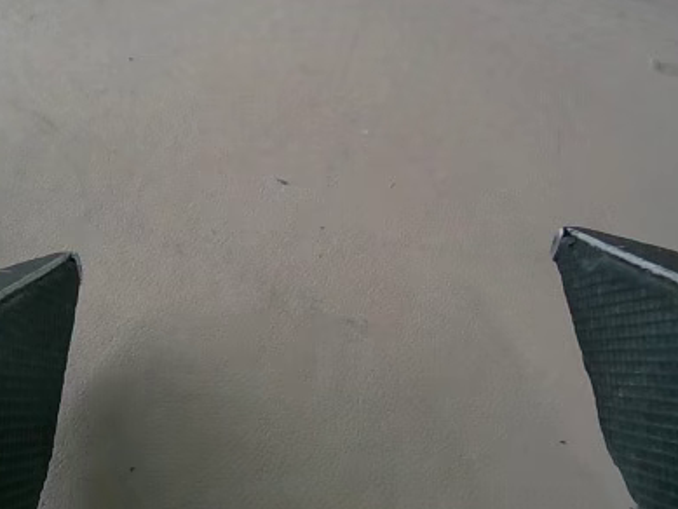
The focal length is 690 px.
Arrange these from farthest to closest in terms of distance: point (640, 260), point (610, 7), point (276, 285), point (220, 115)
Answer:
point (610, 7)
point (220, 115)
point (276, 285)
point (640, 260)

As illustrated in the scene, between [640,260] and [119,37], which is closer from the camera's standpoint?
[640,260]

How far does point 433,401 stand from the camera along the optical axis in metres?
0.113

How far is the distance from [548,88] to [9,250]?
5.25 inches

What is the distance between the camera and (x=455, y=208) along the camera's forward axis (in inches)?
5.62

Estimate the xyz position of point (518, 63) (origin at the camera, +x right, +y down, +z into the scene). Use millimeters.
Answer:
(46, -50, 182)

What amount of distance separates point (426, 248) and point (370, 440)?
0.042 metres

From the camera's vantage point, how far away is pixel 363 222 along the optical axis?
0.135 metres

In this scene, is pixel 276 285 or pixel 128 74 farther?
pixel 128 74

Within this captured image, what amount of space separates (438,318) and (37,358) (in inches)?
2.71

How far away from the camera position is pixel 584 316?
0.318ft

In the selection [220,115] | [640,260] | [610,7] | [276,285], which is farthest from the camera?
[610,7]

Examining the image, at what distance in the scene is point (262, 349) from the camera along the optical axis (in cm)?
11.2

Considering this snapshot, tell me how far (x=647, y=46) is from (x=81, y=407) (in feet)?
0.595

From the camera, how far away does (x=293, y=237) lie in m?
0.129

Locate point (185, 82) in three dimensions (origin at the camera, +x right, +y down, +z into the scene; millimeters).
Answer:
(-35, -39, 151)

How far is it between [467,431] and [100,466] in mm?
56

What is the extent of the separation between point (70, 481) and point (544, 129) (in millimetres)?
128

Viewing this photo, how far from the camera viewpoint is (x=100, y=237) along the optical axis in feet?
0.391

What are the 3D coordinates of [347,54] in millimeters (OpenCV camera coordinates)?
(2, -50, 170)

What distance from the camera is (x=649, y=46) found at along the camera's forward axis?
0.202 m

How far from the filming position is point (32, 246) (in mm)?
115

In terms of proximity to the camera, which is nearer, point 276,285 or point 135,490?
point 135,490
